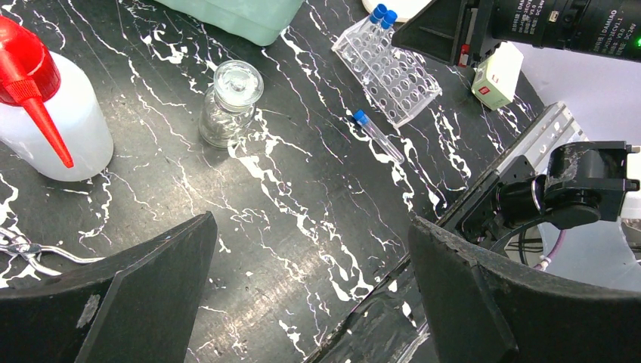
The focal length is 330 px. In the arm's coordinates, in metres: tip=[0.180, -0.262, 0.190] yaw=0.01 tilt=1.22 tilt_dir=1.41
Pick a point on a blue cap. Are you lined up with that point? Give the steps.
Blue cap: pixel (390, 18)
Going straight down, the gripper lands at: (231, 255)
Offset right in the picture ≈ 0.130 m
Offset up in the picture ≈ 0.246 m
Picture right, in the arm's axes = (cos(yaw), sin(yaw)) = (cos(0.01), sin(0.01)) = (1.000, 0.010)
Picture up, in the arm's axes = (-sin(yaw), cos(yaw)) = (-0.010, 1.000)
Move = offset right × picture right + offset up × picture up = 0.130 × (1.000, 0.010) + 0.246 × (-0.010, 1.000) = (0.128, 0.247) m
Target = tip + move = (0.180, -0.262) + (0.128, 0.247) = (0.308, -0.015) m
Distance to move = √(0.128² + 0.247²) = 0.278 m
Lined up (within 0.02 m)? 0.278 ≥ 0.02, so no
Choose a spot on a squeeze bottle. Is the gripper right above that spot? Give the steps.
Squeeze bottle: pixel (54, 131)
Going straight down, the gripper lands at: (231, 255)
Offset right in the picture ≈ -0.114 m
Offset up in the picture ≈ 0.041 m
Picture right, in the arm's axes = (cos(yaw), sin(yaw)) = (cos(0.01), sin(0.01)) = (1.000, 0.010)
Picture up, in the arm's axes = (-sin(yaw), cos(yaw)) = (-0.010, 1.000)
Move = offset right × picture right + offset up × picture up = -0.114 × (1.000, 0.010) + 0.041 × (-0.010, 1.000) = (-0.114, 0.040) m
Target = tip + move = (0.180, -0.262) + (-0.114, 0.040) = (0.066, -0.222) m
Distance to move = √((-0.114)² + 0.040²) = 0.121 m
Lined up (within 0.02 m)? 0.121 ≥ 0.02, so no
